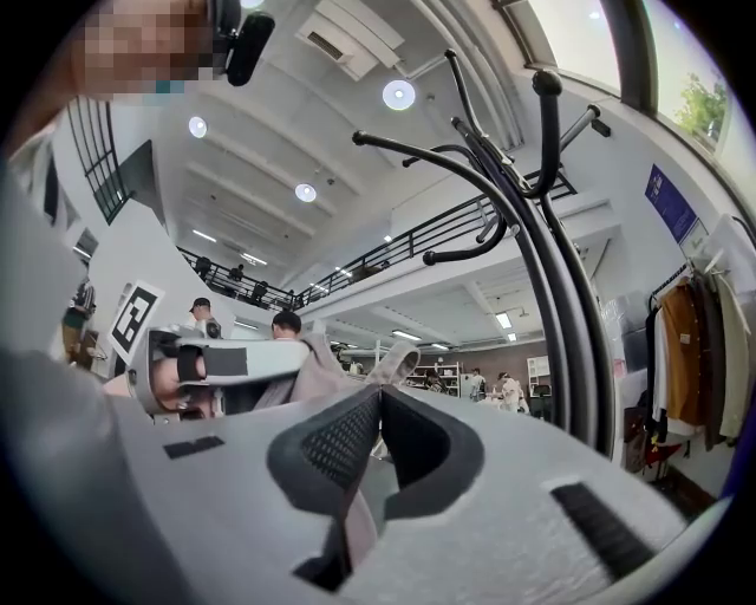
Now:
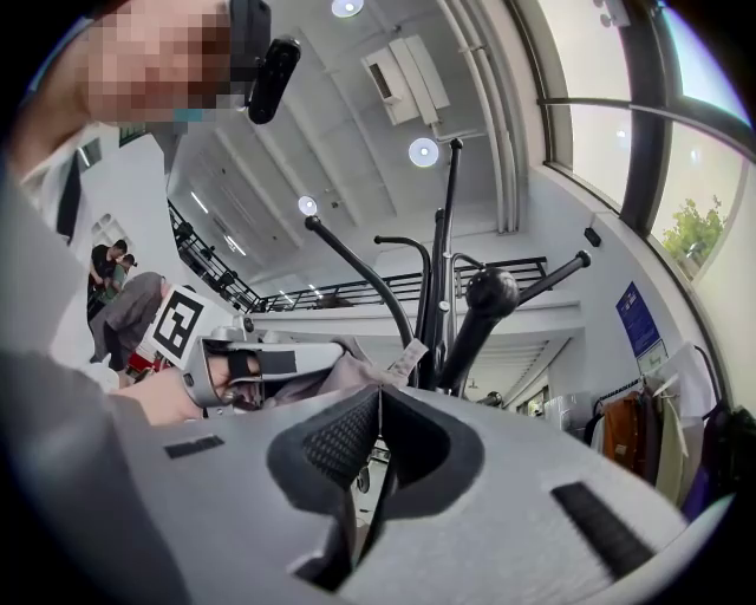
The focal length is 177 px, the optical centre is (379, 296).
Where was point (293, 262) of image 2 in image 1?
[312, 252]
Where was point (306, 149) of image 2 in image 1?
[281, 141]
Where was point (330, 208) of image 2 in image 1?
[327, 186]
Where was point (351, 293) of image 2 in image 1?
[378, 259]
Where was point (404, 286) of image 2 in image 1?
[427, 234]
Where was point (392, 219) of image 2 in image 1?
[393, 172]
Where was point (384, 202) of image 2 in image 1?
[378, 160]
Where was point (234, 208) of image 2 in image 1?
[238, 226]
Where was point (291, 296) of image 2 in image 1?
[321, 283]
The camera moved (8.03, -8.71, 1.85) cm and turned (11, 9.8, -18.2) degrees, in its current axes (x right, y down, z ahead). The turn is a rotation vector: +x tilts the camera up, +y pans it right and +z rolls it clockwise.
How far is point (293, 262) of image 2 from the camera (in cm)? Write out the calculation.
Match in image 1: (312, 252)
Lens distortion: small
Corrected for the turn = (312, 252) rotated by (-11, -9.8, 18.2) degrees = (292, 260)
Parallax in y = 260 − 262 = -2 px, too small to triangulate
Estimated depth ≈ 611.1 cm
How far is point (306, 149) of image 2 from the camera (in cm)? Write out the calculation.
Match in image 1: (281, 141)
Lens distortion: too large to triangulate
Estimated depth ≈ 370.9 cm
